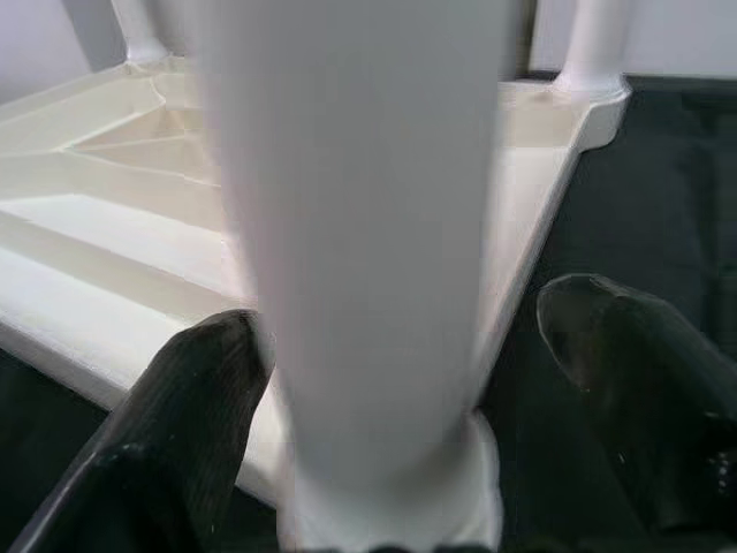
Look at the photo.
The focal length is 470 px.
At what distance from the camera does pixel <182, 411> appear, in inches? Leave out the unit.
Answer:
2.5
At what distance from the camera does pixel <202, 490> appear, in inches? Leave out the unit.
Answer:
2.6
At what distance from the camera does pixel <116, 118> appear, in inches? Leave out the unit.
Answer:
16.3
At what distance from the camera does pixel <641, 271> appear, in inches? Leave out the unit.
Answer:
8.8
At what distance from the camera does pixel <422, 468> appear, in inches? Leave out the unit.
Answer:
3.3
